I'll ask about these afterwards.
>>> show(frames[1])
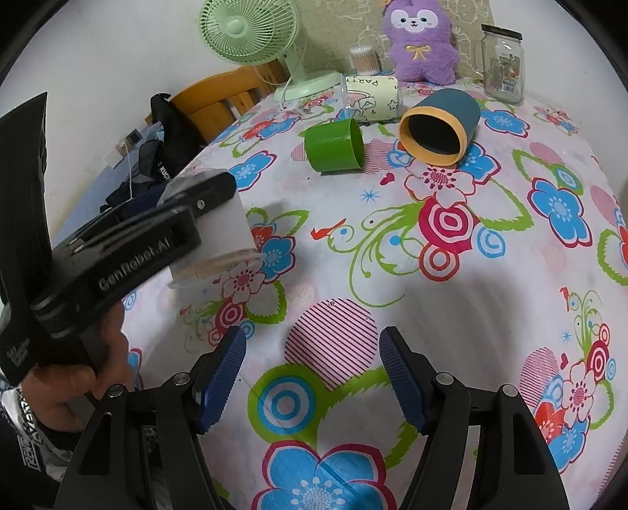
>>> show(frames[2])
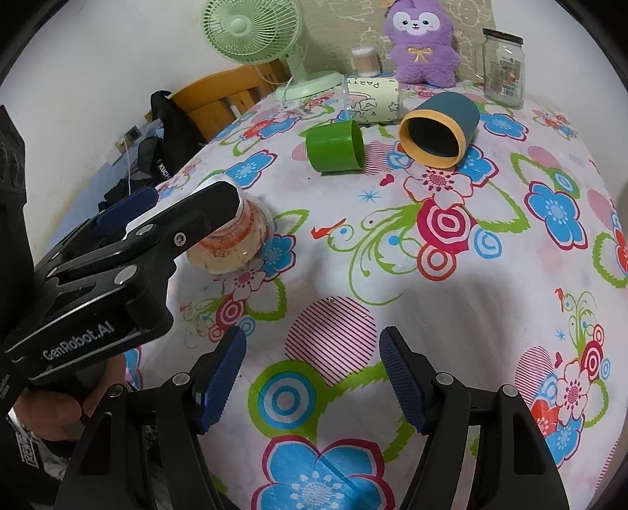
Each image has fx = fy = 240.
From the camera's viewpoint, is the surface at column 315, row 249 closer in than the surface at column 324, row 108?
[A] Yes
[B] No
[A] Yes
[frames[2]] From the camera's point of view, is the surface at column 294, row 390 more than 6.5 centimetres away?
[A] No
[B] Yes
[B] Yes
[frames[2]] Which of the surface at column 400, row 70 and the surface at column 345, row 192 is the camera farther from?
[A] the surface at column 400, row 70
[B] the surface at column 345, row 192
[A] the surface at column 400, row 70
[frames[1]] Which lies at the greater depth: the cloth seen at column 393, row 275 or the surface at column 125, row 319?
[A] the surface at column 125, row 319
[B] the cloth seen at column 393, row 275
[A] the surface at column 125, row 319
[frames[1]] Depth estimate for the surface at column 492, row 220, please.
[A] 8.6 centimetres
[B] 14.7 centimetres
[B] 14.7 centimetres
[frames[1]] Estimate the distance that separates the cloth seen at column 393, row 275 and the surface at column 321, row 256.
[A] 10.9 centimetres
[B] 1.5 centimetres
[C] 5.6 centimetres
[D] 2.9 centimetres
[C] 5.6 centimetres
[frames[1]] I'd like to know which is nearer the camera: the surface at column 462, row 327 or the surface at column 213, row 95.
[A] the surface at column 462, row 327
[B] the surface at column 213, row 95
[A] the surface at column 462, row 327
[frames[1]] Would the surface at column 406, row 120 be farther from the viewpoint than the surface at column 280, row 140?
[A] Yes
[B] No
[B] No
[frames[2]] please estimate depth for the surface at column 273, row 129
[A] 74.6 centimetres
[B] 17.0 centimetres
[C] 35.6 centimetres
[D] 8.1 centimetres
[C] 35.6 centimetres
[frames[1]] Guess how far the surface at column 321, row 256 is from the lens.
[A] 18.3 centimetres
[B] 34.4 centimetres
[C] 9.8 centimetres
[A] 18.3 centimetres
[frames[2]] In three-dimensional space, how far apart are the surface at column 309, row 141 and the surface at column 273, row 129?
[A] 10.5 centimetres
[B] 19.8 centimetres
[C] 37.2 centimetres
[B] 19.8 centimetres
